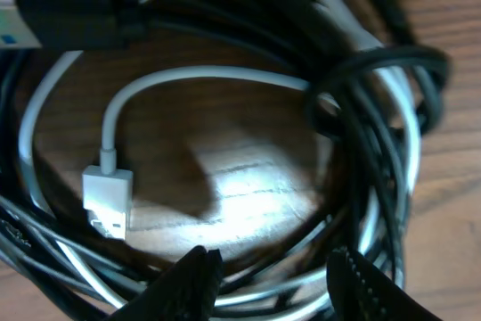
The lateral and vertical move bringing the gripper in line with the plug at x=107, y=187 is 5 centimeters to the left and 2 centimeters up.
